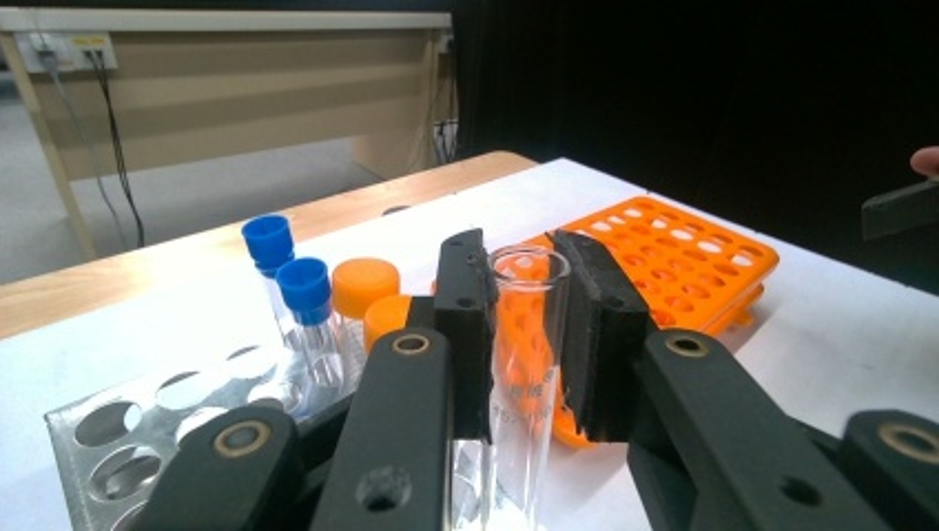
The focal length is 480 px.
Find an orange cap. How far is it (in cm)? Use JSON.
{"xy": [366, 279], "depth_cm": 14.4}
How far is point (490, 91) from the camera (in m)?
1.431
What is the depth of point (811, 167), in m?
0.922
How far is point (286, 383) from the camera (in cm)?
17.6
